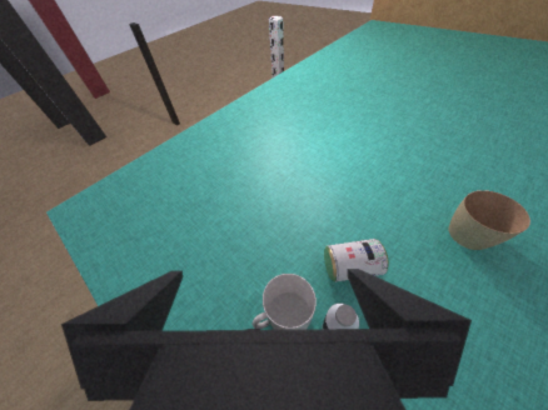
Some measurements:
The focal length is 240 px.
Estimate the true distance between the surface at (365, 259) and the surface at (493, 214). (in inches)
13.0 inches.
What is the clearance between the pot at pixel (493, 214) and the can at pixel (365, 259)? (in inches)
7.1 inches.
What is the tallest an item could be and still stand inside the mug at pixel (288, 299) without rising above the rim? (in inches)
3.6 inches.
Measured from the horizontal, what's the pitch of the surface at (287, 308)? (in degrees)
0°.
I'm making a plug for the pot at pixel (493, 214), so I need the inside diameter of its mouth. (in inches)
4.1 inches.
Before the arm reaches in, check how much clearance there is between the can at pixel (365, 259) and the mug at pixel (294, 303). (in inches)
2.5 inches.
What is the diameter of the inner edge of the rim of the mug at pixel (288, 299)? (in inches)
3.4 inches.
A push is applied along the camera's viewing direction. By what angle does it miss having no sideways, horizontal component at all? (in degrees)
39°.
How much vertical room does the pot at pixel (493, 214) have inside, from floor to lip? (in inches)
3.5 inches.
